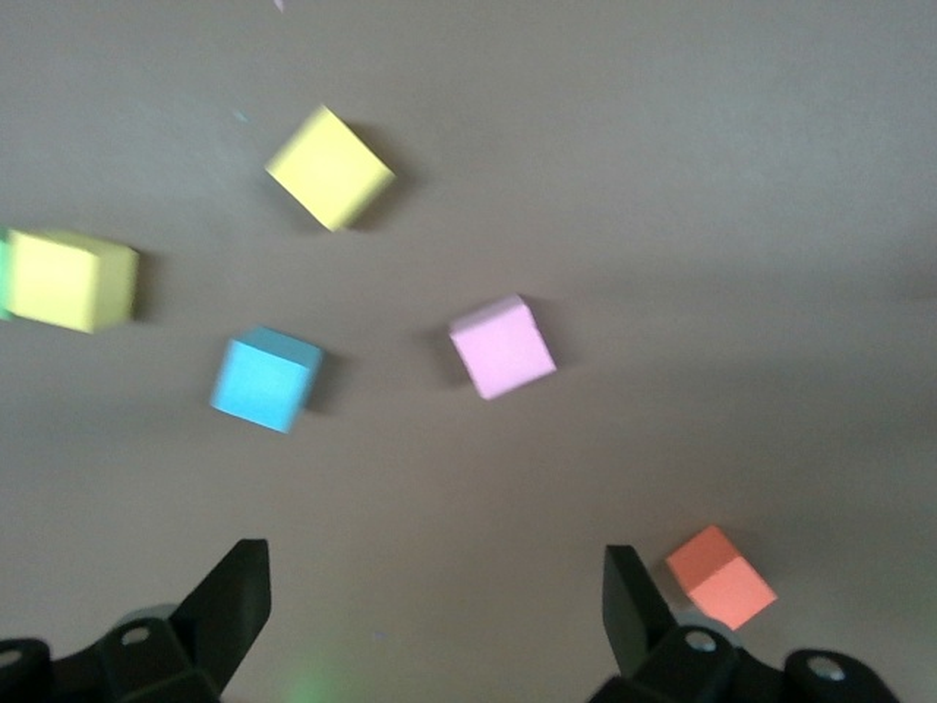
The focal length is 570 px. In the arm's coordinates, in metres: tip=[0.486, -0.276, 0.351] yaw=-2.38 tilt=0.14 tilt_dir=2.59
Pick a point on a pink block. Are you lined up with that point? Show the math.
Pink block: at (499, 343)
Going straight down, the gripper lands at: (446, 338)
Offset right in the image ~ 0.043 m
Offset up in the image ~ 0.006 m
Image right, in the arm's axes = (cos(yaw), sin(yaw)) = (cos(-2.38), sin(-2.38)) = (-0.724, -0.690)
Image up, in the arm's axes = (-sin(yaw), cos(yaw)) = (0.690, -0.724)
Move = offset right * image right + offset up * image up = 0.043 * (-0.724, -0.690) + 0.006 * (0.690, -0.724) = (-0.027, -0.034) m
Target = tip + move = (0.486, -0.276) + (-0.027, -0.034) = (0.459, -0.310) m
Length of the move = sqrt((-0.027)**2 + (-0.034)**2) = 0.043 m
Lined up (within 0.02 m)? 0.043 >= 0.02, so no
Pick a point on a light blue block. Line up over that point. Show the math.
Light blue block: at (268, 366)
Going straight down, the gripper lands at: (446, 338)
Offset right in the image ~ -0.143 m
Offset up in the image ~ -0.008 m
Image right, in the arm's axes = (cos(yaw), sin(yaw)) = (cos(-2.38), sin(-2.38)) = (-0.724, -0.690)
Image up, in the arm's axes = (-sin(yaw), cos(yaw)) = (0.690, -0.724)
Move = offset right * image right + offset up * image up = -0.143 * (-0.724, -0.690) + (-0.008) * (0.690, -0.724) = (0.098, 0.104) m
Target = tip + move = (0.486, -0.276) + (0.098, 0.104) = (0.584, -0.172) m
Length of the move = sqrt(0.098**2 + 0.104**2) = 0.143 m
Lined up before the move (within 0.02 m)? 0.143 >= 0.02, so no
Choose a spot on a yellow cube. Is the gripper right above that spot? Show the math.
Yellow cube: at (327, 169)
Going straight down, the gripper lands at: (446, 338)
Offset right in the image ~ -0.083 m
Offset up in the image ~ 0.142 m
Image right, in the arm's axes = (cos(yaw), sin(yaw)) = (cos(-2.38), sin(-2.38)) = (-0.724, -0.690)
Image up, in the arm's axes = (-sin(yaw), cos(yaw)) = (0.690, -0.724)
Move = offset right * image right + offset up * image up = -0.083 * (-0.724, -0.690) + 0.142 * (0.690, -0.724) = (0.158, -0.046) m
Target = tip + move = (0.486, -0.276) + (0.158, -0.046) = (0.644, -0.322) m
Length of the move = sqrt(0.158**2 + (-0.046)**2) = 0.165 m
Lined up (within 0.02 m)? 0.165 >= 0.02, so no
